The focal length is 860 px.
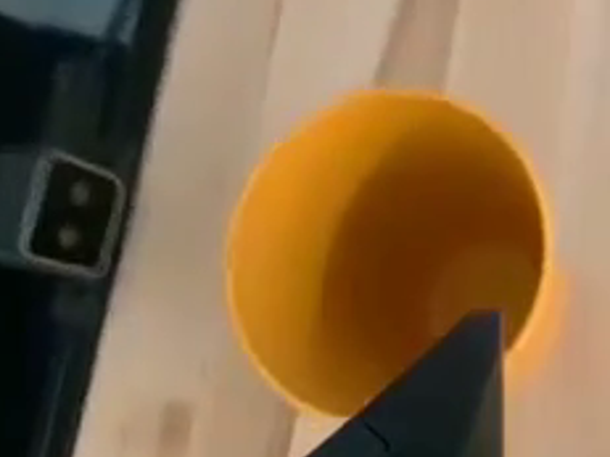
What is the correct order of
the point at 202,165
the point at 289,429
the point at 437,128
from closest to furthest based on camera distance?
the point at 437,128
the point at 289,429
the point at 202,165

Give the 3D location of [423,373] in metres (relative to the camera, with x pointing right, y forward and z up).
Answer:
(0.012, 0.085, -0.014)

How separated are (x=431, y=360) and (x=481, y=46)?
28.8 cm

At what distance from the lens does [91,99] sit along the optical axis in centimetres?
39.2

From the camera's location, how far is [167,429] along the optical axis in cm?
37.0

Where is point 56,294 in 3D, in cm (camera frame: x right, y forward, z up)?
(-10.2, 40.1, -2.8)

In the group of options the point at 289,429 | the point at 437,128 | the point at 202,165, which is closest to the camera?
the point at 437,128

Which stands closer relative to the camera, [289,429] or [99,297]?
[289,429]

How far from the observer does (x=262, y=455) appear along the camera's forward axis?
1.146ft

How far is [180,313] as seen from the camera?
38.0 cm

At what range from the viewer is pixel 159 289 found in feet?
1.269

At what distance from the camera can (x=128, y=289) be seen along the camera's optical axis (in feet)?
1.289

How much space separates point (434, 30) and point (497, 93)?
0.138ft

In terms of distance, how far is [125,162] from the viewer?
0.404m

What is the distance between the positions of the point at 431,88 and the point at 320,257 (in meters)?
0.128

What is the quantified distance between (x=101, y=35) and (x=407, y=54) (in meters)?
0.140

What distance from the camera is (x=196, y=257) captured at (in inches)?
15.09

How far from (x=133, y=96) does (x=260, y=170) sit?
0.653 ft

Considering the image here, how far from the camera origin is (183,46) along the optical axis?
41.3cm

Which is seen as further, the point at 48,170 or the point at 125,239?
the point at 125,239

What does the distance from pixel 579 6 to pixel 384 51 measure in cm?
8.6

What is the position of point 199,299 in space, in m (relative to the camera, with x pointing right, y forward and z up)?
(-0.041, 0.378, -0.029)
